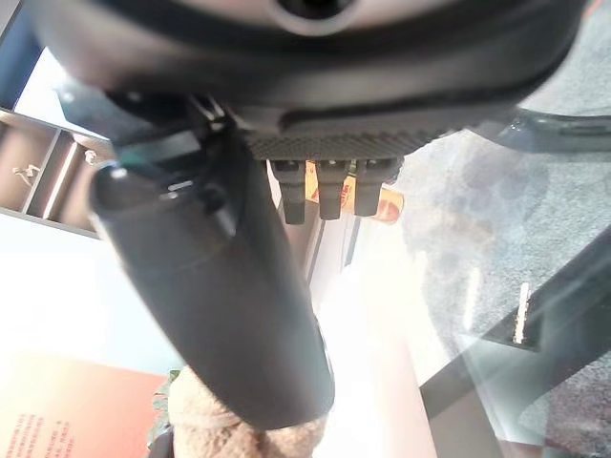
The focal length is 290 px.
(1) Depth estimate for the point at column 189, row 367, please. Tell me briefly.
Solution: Depth: 75 mm.
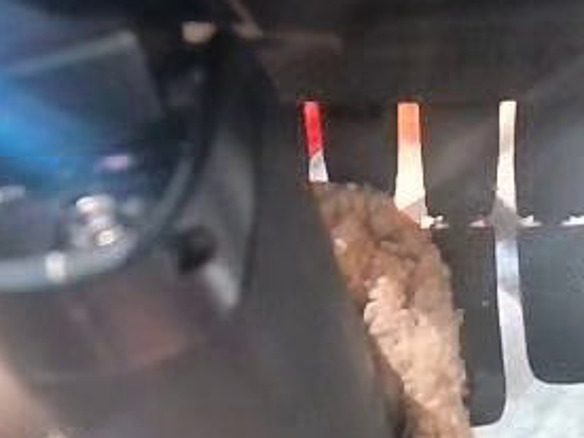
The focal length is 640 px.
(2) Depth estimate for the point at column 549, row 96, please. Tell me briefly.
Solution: Depth: 71 mm.
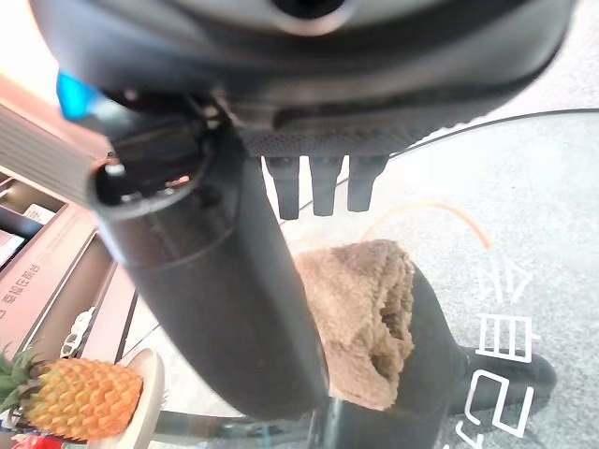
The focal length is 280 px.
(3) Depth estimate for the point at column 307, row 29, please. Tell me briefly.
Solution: Depth: 42 mm.
